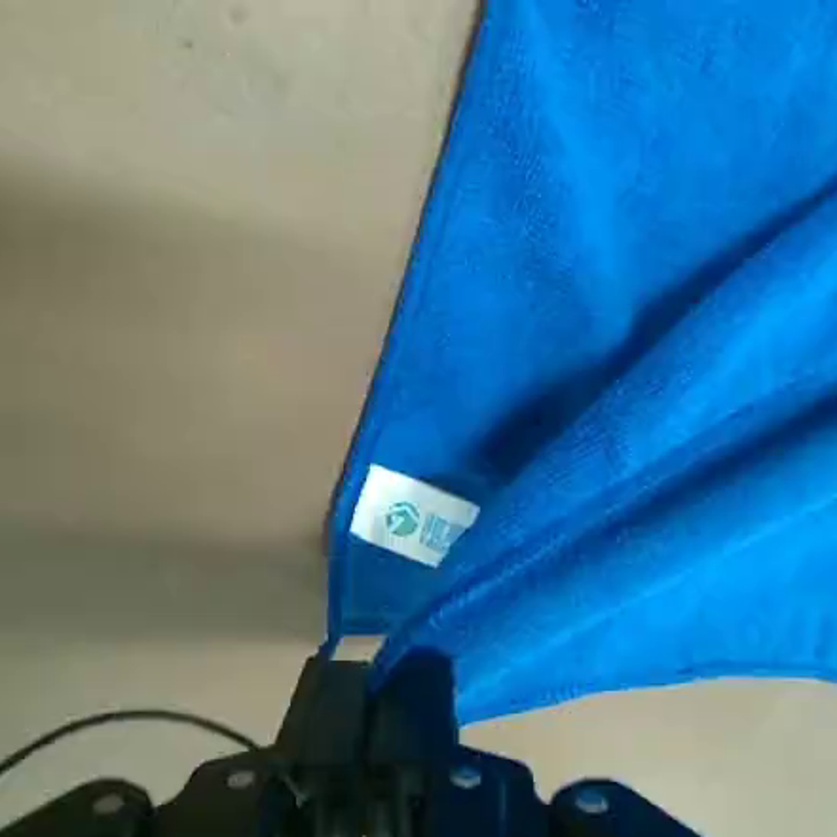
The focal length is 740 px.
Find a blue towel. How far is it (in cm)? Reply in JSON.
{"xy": [708, 340], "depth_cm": 21.3}
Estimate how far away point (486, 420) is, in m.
0.208
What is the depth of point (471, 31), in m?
0.166
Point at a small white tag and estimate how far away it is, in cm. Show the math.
Position in the image: (409, 517)
Endpoints: (398, 552), (426, 484)
Apparent size = √((426 - 398)² + (552 - 484)²) = 74 px
Real size ≈ 2.2 cm
Depth = focal length · real size / apparent size = 740 · 2.2 / 74 = 22.0 cm
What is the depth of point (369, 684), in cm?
13.3
